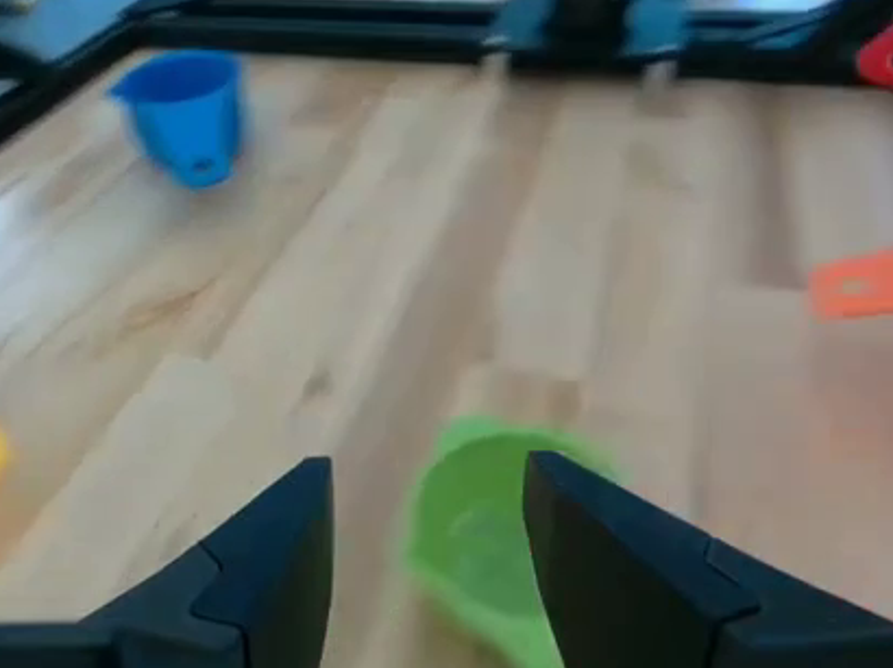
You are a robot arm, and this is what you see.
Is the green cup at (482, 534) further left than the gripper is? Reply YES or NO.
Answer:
NO.
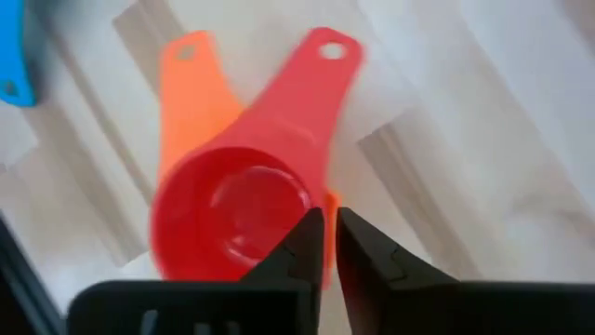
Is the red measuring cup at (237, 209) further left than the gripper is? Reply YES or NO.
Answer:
YES.
